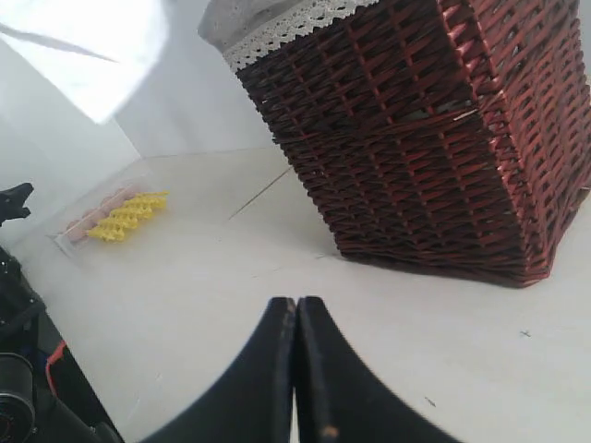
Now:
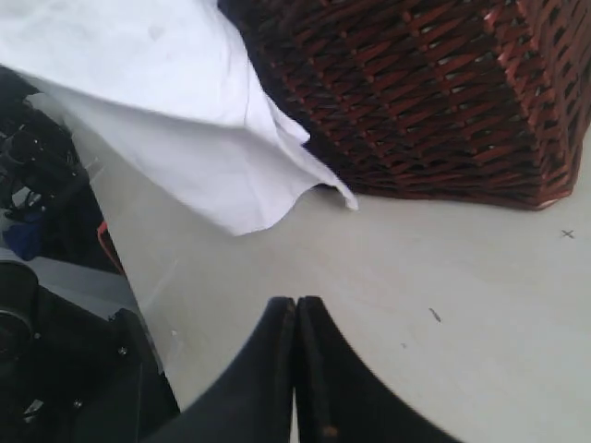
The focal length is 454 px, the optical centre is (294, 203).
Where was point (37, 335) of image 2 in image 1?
[34, 429]
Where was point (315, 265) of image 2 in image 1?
hidden
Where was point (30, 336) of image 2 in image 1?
[30, 428]
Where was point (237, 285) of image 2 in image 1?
hidden
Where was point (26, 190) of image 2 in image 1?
out of view
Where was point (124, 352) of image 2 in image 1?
out of view
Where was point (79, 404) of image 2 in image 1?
out of view
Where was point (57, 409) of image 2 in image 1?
out of view
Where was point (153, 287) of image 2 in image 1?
[134, 404]
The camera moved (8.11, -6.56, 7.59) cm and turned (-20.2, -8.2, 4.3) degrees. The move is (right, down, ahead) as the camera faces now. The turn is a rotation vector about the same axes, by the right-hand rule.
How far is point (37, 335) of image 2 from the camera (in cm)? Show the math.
Same point in image 1: (34, 429)
Lens distortion: small
Without the rotation = (34, 429) rotated by (20.2, 8.2, -4.3) degrees = (145, 258)
Parallax in x = 145 - 37 = 108 px
Pixels from centre = 145 - 294 = -149 px
Depth = (focal length * move right - pixels from centre * move ahead) / parallax = (454 * 8.11 - (-149) * 7.59) / 108 = (3681.94 - (-1130.91)) / 108 = 4812.85 / 108 = 44.6 cm
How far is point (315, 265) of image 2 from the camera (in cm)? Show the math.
Same point in image 1: hidden, so can't triangulate
Depth by eye ~ 44.4 cm
